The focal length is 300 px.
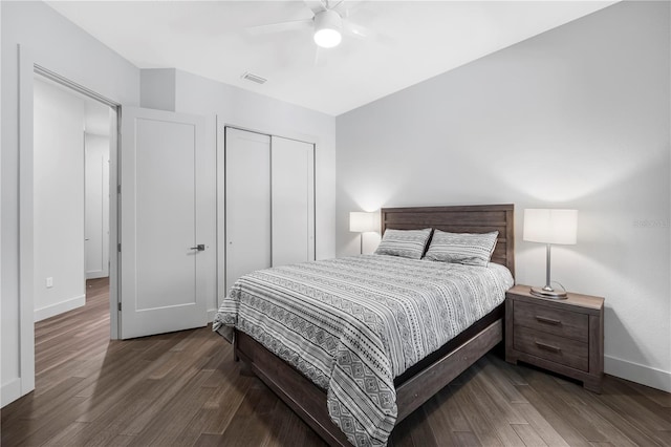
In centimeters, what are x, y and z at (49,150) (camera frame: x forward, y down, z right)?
(380, -94, -367)

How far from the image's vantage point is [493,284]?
244cm

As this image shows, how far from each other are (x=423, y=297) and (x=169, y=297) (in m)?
2.70

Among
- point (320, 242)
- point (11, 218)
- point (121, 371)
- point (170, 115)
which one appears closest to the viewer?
point (11, 218)

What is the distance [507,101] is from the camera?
2.89 metres

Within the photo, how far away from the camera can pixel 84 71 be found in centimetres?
256

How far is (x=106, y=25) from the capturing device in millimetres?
2508

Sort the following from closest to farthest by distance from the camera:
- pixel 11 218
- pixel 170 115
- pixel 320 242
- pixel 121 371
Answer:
pixel 11 218
pixel 121 371
pixel 170 115
pixel 320 242

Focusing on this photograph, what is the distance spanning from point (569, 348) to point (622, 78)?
2.08 metres

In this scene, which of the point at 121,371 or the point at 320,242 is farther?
the point at 320,242

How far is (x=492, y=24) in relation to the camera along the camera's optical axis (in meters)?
2.52

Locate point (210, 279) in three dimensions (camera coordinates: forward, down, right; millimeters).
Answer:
(3518, 666, -1488)

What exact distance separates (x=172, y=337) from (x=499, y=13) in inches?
165

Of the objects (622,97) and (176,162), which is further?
(176,162)

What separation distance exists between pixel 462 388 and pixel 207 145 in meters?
3.45

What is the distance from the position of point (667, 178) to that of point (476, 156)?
1.40 m

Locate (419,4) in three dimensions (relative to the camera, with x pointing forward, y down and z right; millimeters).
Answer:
(2256, -1665, 643)

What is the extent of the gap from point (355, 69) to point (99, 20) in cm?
234

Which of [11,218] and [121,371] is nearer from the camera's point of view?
[11,218]

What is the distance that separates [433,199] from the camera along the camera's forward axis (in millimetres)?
3512

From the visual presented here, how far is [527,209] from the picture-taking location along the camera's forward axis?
8.34 feet

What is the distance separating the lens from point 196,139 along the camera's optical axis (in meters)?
3.28

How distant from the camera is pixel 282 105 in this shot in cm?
415
